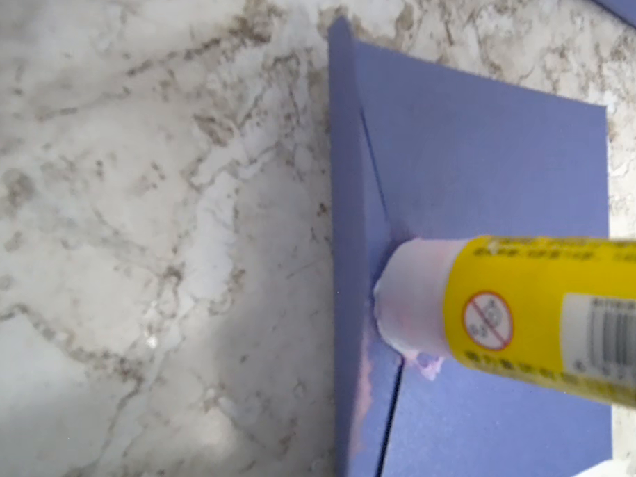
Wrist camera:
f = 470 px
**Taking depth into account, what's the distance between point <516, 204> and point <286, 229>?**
6.6cm

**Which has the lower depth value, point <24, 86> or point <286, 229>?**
Point <24, 86>

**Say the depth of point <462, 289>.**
7.7cm

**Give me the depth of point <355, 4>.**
10.5cm

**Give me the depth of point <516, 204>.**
12.3cm

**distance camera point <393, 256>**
9.7cm

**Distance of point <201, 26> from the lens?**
8.7cm

